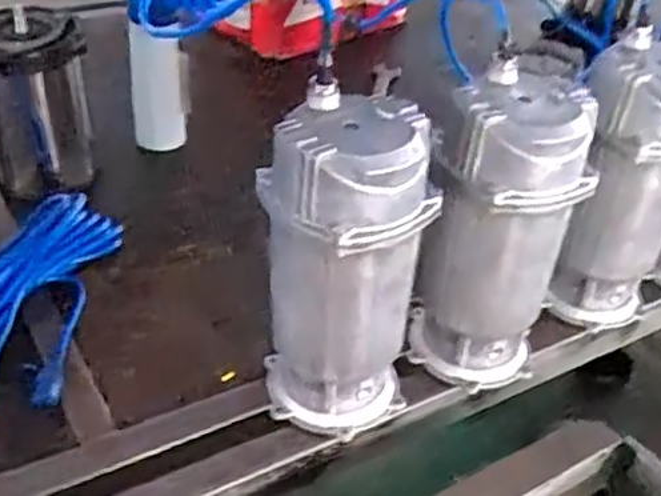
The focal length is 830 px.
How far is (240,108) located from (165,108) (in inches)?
16.40

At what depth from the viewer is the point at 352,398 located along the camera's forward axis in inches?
30.40

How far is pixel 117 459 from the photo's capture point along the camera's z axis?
0.740 meters

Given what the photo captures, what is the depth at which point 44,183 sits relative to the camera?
1.064 metres

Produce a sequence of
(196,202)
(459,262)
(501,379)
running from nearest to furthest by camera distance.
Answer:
(459,262) < (501,379) < (196,202)

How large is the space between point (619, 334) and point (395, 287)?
393 millimetres

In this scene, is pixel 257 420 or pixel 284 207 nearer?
pixel 284 207

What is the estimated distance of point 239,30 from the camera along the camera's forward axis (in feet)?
4.399

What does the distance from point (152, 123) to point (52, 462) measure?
534 mm

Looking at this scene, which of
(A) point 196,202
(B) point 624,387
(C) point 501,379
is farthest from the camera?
(B) point 624,387

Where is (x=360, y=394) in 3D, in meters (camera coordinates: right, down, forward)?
(0.028, 0.137, 0.776)

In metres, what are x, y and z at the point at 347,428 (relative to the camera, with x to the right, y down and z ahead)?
(0.016, 0.169, 0.772)

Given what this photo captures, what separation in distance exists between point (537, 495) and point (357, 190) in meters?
0.359

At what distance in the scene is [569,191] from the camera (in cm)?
70.2

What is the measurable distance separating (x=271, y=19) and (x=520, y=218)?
30.22 inches

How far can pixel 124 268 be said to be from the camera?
94.6cm

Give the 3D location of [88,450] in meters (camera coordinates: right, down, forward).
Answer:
(-0.216, 0.180, 0.741)

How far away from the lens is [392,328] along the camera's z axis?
0.720m

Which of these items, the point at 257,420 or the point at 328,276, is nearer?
the point at 328,276

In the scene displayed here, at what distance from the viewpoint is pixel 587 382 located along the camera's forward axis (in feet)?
6.230

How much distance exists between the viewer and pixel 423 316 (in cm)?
91.6

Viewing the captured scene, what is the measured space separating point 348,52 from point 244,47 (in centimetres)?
29.8

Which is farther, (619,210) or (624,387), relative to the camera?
(624,387)
